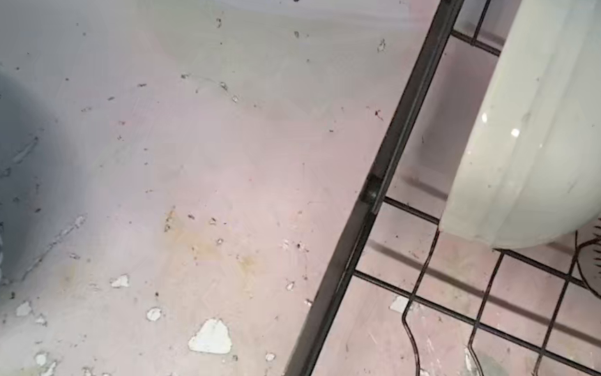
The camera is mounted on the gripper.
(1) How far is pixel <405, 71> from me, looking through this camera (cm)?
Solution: 27.5 cm
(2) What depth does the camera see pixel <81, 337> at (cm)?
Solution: 27.9 cm
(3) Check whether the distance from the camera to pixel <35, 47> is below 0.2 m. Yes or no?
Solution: no
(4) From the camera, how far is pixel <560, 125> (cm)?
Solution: 14.3 cm
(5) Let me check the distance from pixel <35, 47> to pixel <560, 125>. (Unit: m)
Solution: 0.289 m
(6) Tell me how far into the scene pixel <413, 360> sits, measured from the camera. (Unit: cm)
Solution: 23.8 cm
